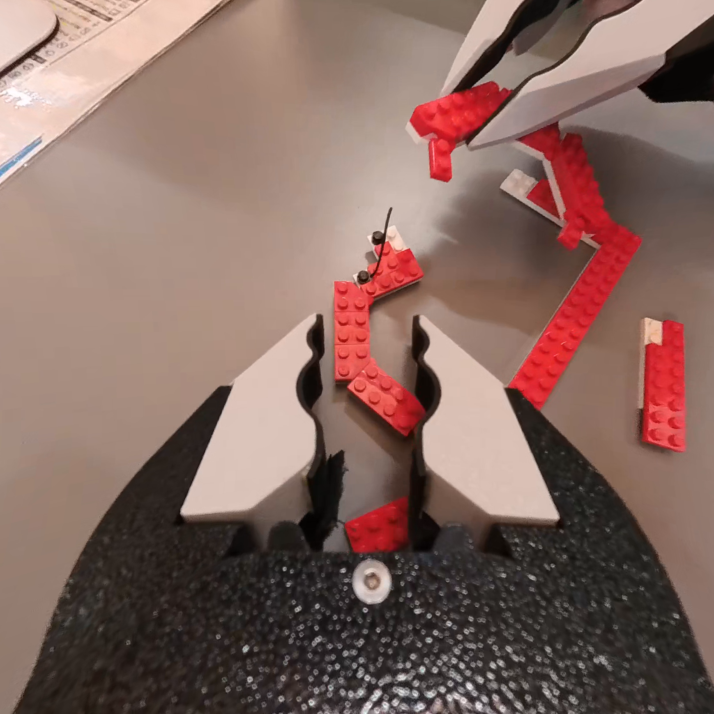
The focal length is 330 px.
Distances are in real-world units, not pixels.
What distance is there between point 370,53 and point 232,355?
23.8 cm

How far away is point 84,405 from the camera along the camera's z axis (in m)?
0.150

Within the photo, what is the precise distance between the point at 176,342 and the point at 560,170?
0.639 ft

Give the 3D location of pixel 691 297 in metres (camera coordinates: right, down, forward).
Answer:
(0.181, -0.032, 0.171)

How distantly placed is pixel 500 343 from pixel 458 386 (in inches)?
3.23

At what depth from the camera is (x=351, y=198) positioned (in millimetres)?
190

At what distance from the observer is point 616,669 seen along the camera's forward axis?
0.041 meters

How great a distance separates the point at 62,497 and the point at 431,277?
0.620ft

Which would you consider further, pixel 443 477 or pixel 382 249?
pixel 382 249

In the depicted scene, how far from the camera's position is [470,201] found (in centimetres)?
19.0

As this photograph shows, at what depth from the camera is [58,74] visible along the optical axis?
0.217 m

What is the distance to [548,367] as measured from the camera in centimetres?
15.3

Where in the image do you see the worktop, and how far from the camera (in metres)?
[187, 256], 0.176 metres

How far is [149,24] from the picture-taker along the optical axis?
9.26 inches

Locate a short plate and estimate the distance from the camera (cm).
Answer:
[665, 384], 15.0 cm

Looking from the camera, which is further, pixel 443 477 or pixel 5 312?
pixel 5 312

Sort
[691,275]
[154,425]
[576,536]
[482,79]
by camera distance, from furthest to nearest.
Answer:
[482,79] → [691,275] → [154,425] → [576,536]

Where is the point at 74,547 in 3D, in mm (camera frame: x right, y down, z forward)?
(-107, 73, 132)

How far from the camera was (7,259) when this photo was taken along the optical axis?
173 millimetres

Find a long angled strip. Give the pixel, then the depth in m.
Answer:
[571, 320], 0.162 m
